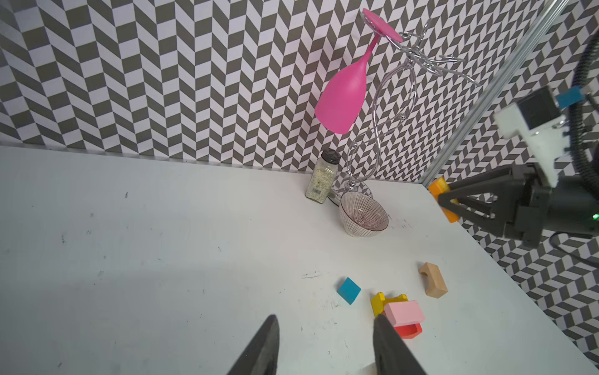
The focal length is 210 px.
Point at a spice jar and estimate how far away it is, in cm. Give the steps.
Position in the image: (327, 163)
Opposite edges: (314, 200), (333, 150)
Span in the image = √((333 − 314)² + (200 − 150)²) = 53 px
Physical span ≈ 11.9 cm
Distance from the camera = focal length × physical span / span in the image = 210 × 11.9 / 53 = 47.2 cm
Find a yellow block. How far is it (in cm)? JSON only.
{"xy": [379, 301], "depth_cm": 34.9}
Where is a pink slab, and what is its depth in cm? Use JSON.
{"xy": [404, 313], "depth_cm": 32.4}
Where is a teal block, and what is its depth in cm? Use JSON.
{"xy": [348, 291], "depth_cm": 34.9}
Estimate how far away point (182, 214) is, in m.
0.352
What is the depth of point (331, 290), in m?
0.355
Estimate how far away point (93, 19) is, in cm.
29.8
